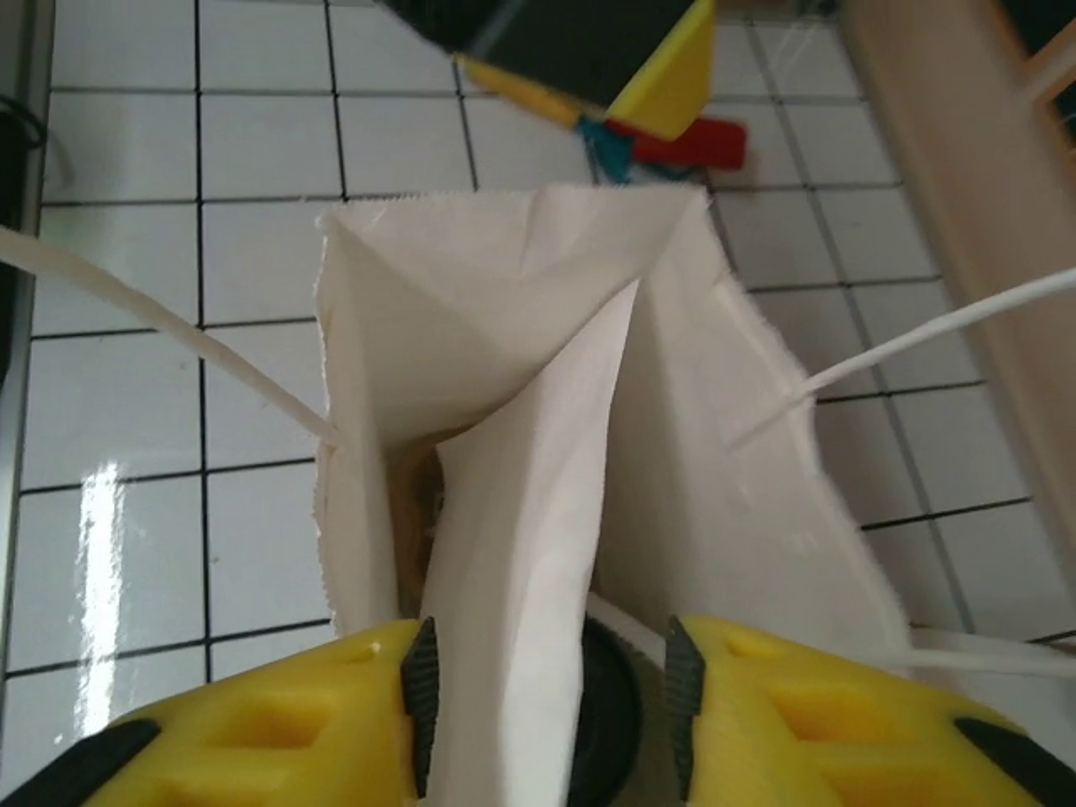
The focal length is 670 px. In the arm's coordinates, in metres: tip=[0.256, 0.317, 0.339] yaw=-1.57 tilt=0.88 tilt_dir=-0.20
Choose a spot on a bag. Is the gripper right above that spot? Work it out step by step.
Bag: pixel (506, 335)
Spot straight below the gripper: (419, 682)
Offset right in the image ≈ 0.015 m
Offset up in the image ≈ 0.124 m
Image right, in the arm's axes = (cos(yaw), sin(yaw)) = (cos(-1.57), sin(-1.57)) = (0.001, -1.000)
Image up, in the arm's axes = (-sin(yaw), cos(yaw)) = (1.000, 0.001)
Move = offset right × image right + offset up × image up = 0.015 × (0.001, -1.000) + 0.124 × (1.000, 0.001) = (0.124, -0.015) m
New position = tip + move = (0.256, 0.317) + (0.124, -0.015) = (0.380, 0.302) m
Distance to move = √(0.124² + (-0.015)²) = 0.125 m
Lined up (within 0.02 m)? 0.125 ≥ 0.02, so no
